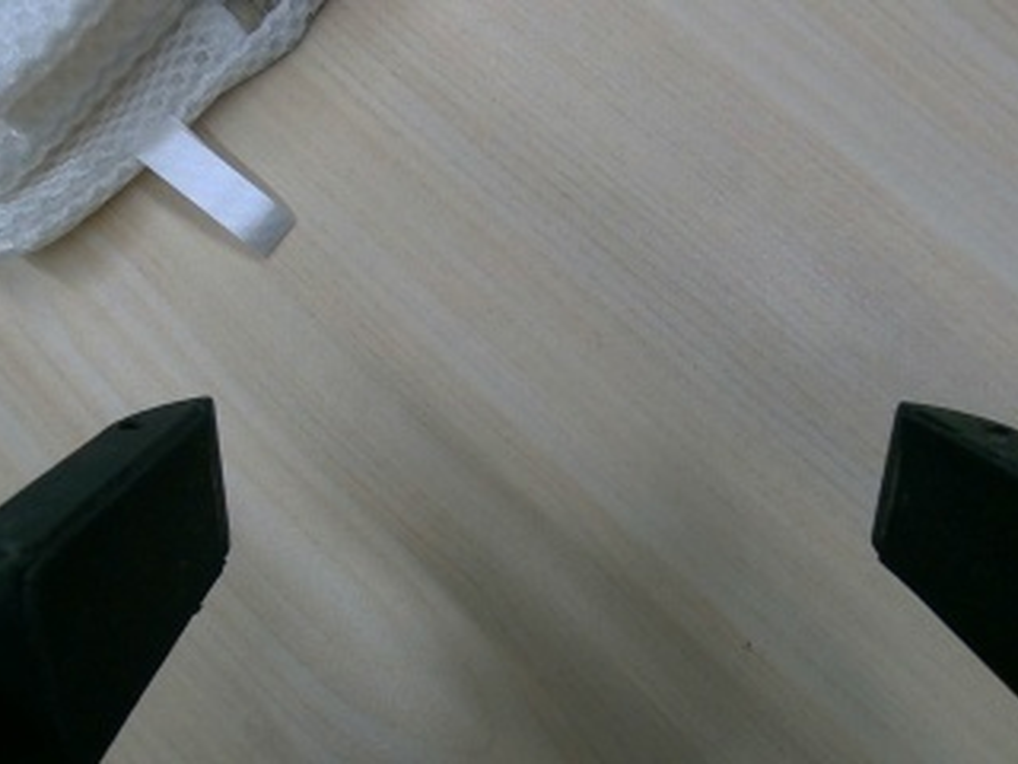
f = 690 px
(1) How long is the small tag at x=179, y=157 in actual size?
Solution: Probably 3.2 centimeters.
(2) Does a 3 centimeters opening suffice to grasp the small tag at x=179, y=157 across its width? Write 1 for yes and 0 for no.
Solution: 1
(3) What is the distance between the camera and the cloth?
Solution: The cloth sits about 11.7 centimeters away.
